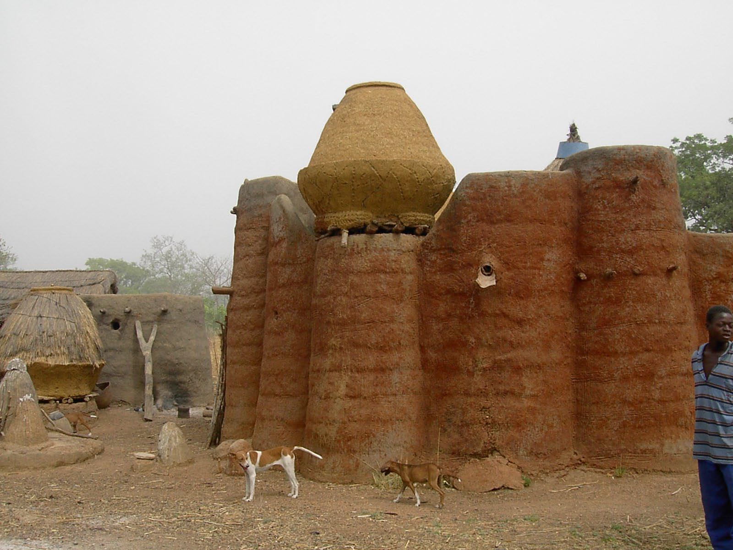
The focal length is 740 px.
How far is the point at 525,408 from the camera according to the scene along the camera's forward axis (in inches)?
315

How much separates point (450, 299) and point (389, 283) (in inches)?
28.4

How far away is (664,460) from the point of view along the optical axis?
7.85m

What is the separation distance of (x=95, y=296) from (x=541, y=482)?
41.5 ft

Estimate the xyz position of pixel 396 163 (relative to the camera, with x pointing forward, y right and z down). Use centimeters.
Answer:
(877, 36, -132)

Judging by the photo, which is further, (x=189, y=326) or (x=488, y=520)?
(x=189, y=326)

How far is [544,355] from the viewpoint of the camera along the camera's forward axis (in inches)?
320

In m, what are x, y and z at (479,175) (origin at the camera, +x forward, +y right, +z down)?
(8.46, 1.30, -1.14)

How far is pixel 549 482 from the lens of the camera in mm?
7809

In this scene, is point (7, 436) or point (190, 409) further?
point (190, 409)

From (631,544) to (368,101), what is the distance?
6101 mm

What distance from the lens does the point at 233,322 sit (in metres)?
11.0

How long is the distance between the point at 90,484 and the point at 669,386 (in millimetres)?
6779

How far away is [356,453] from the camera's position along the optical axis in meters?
8.28

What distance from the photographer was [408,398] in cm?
841

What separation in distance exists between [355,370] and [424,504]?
5.79 feet

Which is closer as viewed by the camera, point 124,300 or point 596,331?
point 596,331

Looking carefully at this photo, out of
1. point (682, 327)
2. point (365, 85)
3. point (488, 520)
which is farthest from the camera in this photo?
point (365, 85)

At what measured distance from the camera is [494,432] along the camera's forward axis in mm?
8031

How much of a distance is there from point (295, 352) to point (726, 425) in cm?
565

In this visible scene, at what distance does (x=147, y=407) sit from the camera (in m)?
15.2

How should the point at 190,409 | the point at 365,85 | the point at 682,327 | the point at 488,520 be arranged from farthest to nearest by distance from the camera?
the point at 190,409
the point at 365,85
the point at 682,327
the point at 488,520

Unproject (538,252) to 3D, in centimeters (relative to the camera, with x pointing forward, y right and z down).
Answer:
(827, 193, -25)
